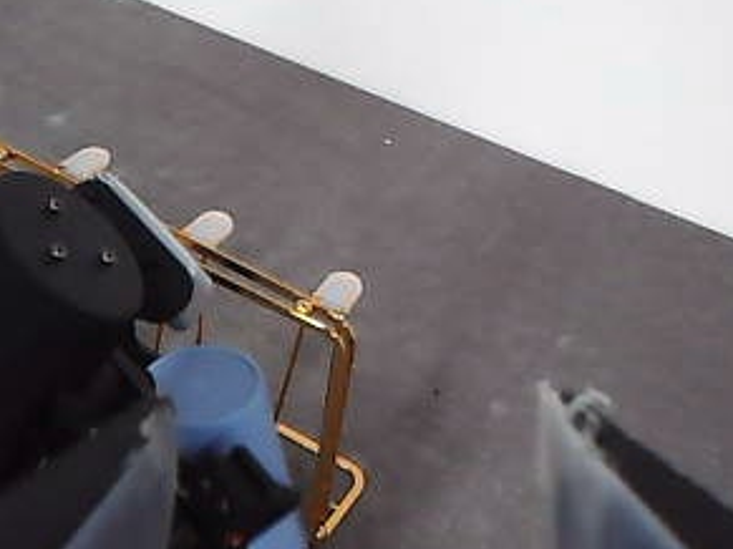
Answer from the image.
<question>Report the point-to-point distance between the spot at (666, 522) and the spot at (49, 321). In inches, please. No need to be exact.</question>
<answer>10 in</answer>
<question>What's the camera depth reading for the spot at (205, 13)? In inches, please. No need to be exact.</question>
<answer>39 in</answer>
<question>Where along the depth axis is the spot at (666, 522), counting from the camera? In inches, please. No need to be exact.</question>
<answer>4 in</answer>
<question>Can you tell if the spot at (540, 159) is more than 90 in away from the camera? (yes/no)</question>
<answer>No</answer>
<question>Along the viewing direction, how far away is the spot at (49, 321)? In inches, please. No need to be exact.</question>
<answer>13 in</answer>
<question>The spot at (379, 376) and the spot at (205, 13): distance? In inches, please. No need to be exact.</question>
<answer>17 in</answer>
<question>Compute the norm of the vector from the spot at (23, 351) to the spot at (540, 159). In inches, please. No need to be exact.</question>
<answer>25 in</answer>
